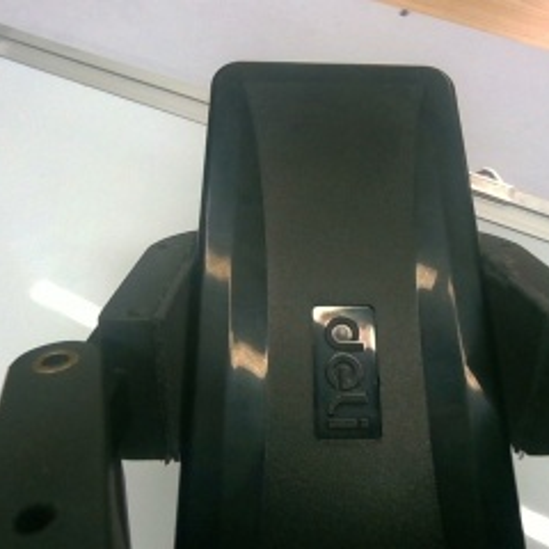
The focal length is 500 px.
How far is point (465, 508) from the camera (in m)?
0.067
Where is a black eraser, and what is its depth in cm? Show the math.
Pixel: (330, 309)
Endpoints: (197, 305), (483, 305)
Span in pixels = 483 - 197 = 286 px
True span ≈ 4.5 cm
Distance = focal length · true span / span in pixels = 500 · 4.5 / 286 = 7.9 cm
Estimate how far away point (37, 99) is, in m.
0.217
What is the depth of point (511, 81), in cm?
24.1
